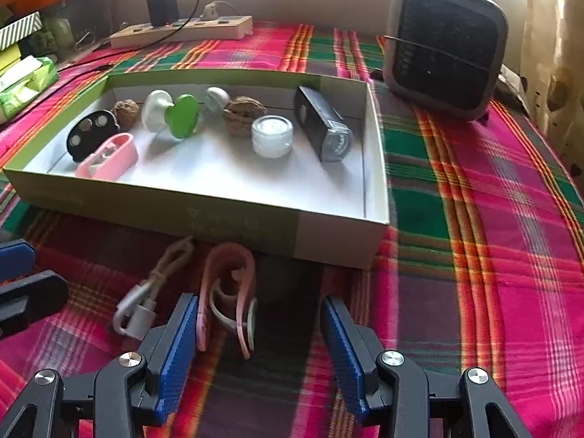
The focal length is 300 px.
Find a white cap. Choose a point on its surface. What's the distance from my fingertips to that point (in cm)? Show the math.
Where the fingertips would meet: at (261, 307), depth ≈ 12.9 cm
White cap: at (272, 132), depth ≈ 18.4 cm
Ahead = object depth − fingertip depth = 18.4 − 12.9 = 5.5 cm
Right of the fingertips ≈ 0.8 cm
Down from the fingertips ≈ -9.4 cm
Straight-line distance = √(ahead² + right² + down²) = √(5.5² + 0.8² + (-9.4)²) = 10.9 cm
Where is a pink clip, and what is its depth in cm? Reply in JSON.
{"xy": [114, 156], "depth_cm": 17.7}
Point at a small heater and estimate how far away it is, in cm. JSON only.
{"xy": [445, 41], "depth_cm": 19.0}
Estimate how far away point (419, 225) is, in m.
0.158
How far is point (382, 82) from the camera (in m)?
0.287
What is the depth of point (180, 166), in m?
0.193
